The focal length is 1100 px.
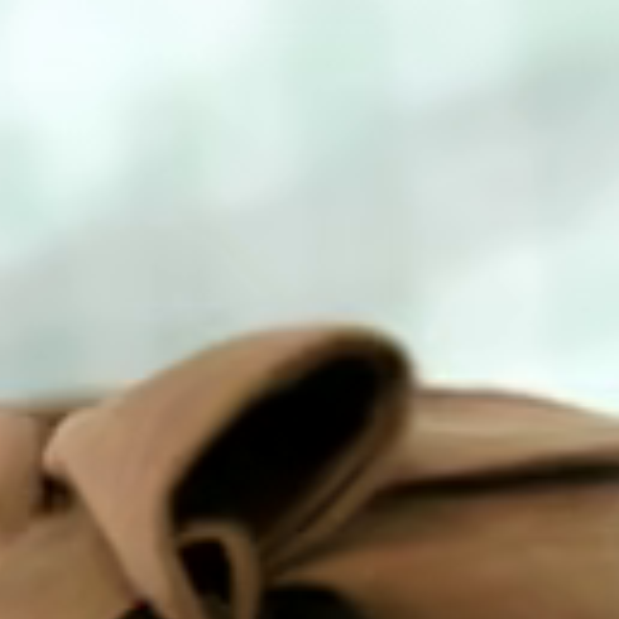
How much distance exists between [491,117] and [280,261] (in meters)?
0.087

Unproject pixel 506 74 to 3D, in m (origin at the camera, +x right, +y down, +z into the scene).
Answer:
(0.053, -0.064, 0.307)

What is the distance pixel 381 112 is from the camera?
0.331 m

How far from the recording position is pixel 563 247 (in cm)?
31.0

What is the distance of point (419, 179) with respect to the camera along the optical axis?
32.9 centimetres

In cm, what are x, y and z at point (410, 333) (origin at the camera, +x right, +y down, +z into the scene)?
(3.1, 0.7, 34.1)

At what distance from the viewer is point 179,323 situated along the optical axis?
1.273ft

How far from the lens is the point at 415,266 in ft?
1.104

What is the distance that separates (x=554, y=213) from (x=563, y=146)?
0.061 ft

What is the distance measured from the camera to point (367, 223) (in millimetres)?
342

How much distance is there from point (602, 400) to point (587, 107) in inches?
3.14

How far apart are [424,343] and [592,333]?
0.051 meters

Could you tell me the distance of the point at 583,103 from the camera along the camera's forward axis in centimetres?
29.7

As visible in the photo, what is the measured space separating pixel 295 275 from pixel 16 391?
144mm

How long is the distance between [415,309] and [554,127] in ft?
0.227

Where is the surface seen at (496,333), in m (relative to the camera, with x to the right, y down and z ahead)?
(0.054, 0.007, 0.326)

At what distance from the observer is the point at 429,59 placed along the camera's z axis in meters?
0.318

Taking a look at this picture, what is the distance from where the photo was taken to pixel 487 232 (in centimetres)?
32.1
